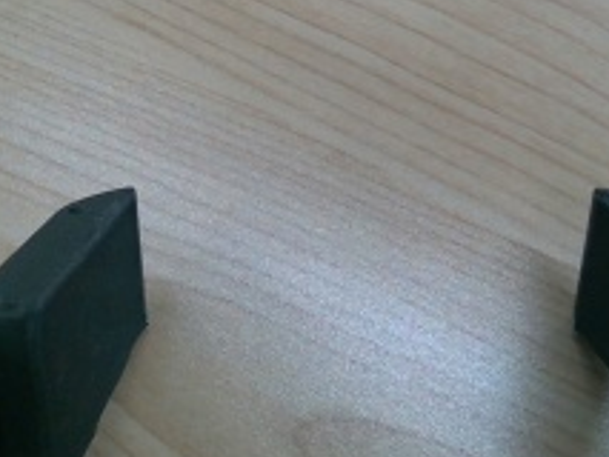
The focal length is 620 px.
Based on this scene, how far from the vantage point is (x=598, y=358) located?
10.3cm

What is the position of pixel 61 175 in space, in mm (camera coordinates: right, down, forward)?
(-46, -10, 118)

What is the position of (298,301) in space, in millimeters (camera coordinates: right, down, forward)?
(-1, 12, 107)

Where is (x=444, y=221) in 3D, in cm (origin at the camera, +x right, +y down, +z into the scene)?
(2.6, -0.1, 11.4)

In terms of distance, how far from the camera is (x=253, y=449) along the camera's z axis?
0.318 feet

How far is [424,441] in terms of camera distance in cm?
9.7

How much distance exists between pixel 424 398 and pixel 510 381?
0.047 feet

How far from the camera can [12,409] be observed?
2.55 inches

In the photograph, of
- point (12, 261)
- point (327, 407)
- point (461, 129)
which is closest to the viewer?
point (12, 261)

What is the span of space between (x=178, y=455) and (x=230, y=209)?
43 mm

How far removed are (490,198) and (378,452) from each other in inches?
1.96

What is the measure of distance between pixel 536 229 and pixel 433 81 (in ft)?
0.123

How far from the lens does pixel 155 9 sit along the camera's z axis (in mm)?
136

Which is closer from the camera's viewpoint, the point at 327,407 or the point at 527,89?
the point at 327,407

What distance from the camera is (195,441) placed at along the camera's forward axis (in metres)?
0.097

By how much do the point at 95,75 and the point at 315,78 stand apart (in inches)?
1.81

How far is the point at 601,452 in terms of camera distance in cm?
9.6

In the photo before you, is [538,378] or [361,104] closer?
[538,378]

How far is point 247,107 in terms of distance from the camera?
125 millimetres

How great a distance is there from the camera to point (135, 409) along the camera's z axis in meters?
0.099

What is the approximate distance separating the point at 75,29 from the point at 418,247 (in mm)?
88

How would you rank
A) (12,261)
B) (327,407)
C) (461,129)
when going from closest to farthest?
(12,261)
(327,407)
(461,129)
